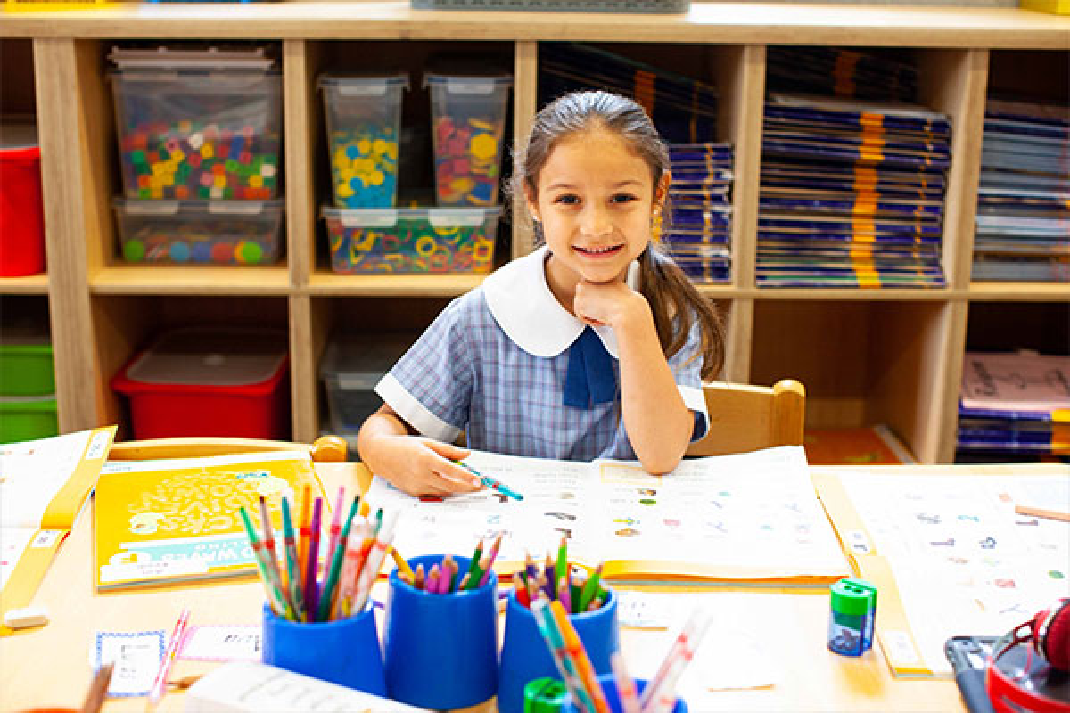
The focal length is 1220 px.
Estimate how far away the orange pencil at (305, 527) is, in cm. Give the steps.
Edge pixels: (308, 484), (302, 583)
Actual span parallel to the image plane ≈ 7.0 cm
Span in the image = √((308 - 302)² + (583 - 484)²) = 99 px
Distance from the camera = focal length · actual span / span in the image = 1220 · 7.0 / 99 = 86.3 cm
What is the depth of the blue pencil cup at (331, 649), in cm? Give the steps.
Edge pixels: (261, 649), (381, 649)
Actual span parallel to the image plane ≈ 8.2 cm
Span in the image = 381 - 261 = 120 px
Distance from the camera = focal length · actual span / span in the image = 1220 · 8.2 / 120 = 83.4 cm
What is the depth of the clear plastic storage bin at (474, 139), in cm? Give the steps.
Edge pixels: (469, 75), (464, 206)
Actual span parallel to the image plane ≈ 23.8 cm
Span in the image = √((469 - 464)² + (206 - 75)²) = 131 px
Distance from the camera = focal length · actual span / span in the image = 1220 · 23.8 / 131 = 221.6 cm
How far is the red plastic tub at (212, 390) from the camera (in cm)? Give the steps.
Edge pixels: (111, 385), (289, 383)
Actual span parallel to the image plane ≈ 33.7 cm
Span in the image = √((289 - 111)² + (385 - 383)²) = 178 px
Distance from the camera = focal length · actual span / span in the image = 1220 · 33.7 / 178 = 231.0 cm
